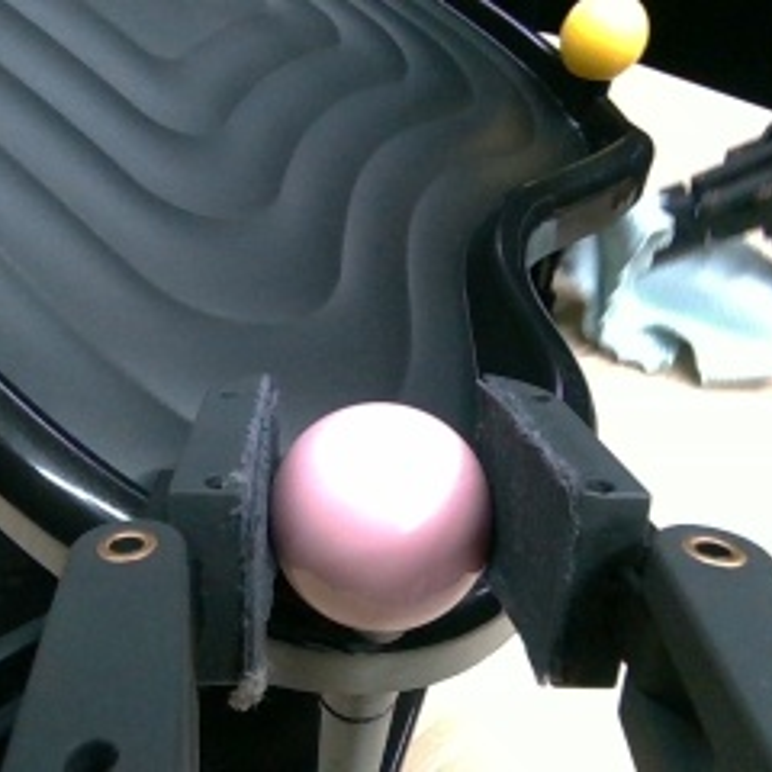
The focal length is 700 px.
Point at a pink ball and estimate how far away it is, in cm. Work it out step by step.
Location: (374, 513)
Opposite edges: (382, 403), (382, 638)
Apparent size = 638 - 403 = 235 px
Real size ≈ 3.1 cm
Depth = focal length · real size / apparent size = 700 · 3.1 / 235 = 9.2 cm
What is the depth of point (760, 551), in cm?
6.9
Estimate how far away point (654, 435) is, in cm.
29.3
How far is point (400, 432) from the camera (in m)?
0.093
